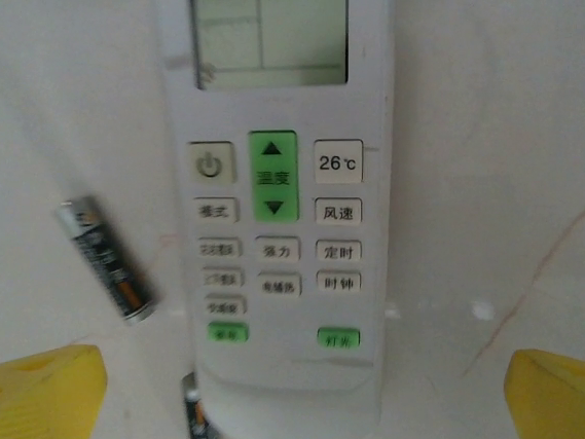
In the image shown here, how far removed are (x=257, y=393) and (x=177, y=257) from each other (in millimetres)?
48

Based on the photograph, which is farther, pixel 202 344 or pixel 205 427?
pixel 205 427

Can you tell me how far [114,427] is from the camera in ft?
0.509

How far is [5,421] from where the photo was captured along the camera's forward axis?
2.58 inches

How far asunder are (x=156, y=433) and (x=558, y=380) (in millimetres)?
138

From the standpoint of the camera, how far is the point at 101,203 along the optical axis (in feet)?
0.412

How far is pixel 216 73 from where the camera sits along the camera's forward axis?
0.305ft

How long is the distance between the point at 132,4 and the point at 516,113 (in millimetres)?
102

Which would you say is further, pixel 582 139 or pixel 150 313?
pixel 150 313

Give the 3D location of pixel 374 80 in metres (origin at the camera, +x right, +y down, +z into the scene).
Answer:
(0.018, -0.030, 0.087)

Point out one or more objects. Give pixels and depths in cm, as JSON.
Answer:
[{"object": "remote control", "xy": [276, 181], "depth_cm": 9.7}]

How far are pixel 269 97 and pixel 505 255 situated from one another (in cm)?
7.7

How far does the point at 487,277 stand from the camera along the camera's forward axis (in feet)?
0.372

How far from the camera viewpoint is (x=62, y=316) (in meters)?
0.142

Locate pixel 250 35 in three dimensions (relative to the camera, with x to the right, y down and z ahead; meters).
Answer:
(-0.009, -0.041, 0.090)

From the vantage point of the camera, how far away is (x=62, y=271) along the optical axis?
0.136 meters

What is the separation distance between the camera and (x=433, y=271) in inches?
4.55
